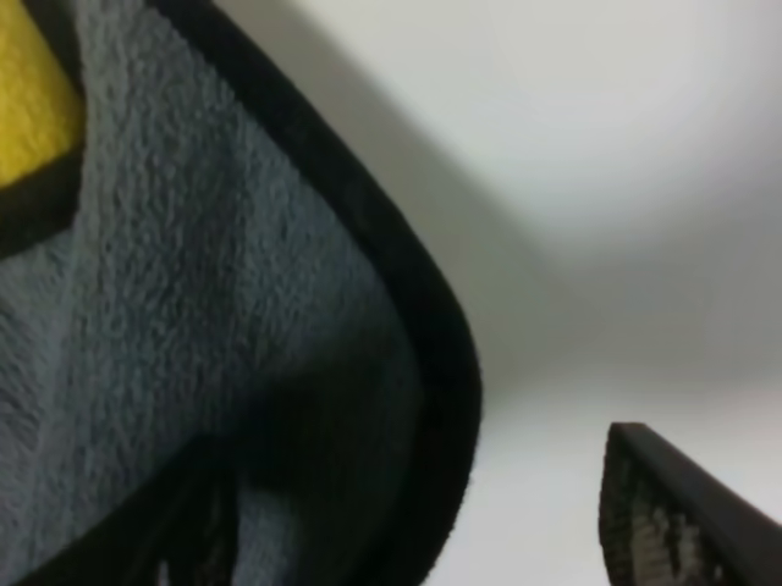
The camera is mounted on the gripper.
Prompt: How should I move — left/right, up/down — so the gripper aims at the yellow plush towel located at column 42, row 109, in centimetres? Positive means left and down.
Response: [5.8, -5.7]

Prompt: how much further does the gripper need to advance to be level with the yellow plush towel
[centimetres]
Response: 1.8

